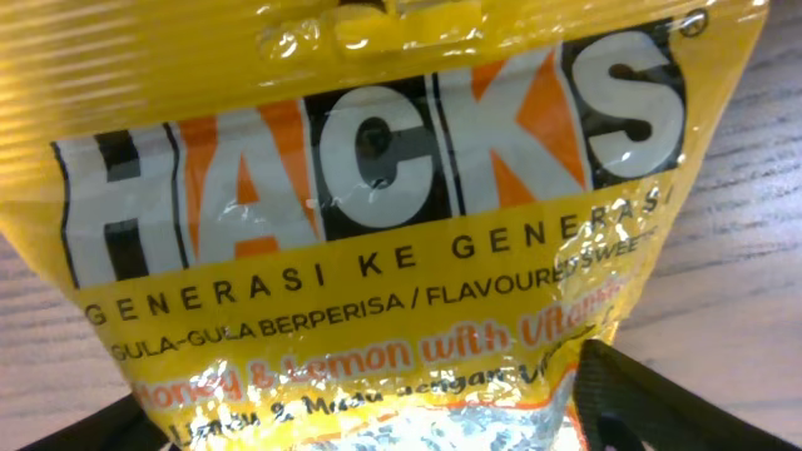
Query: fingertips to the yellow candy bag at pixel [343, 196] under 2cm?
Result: No.
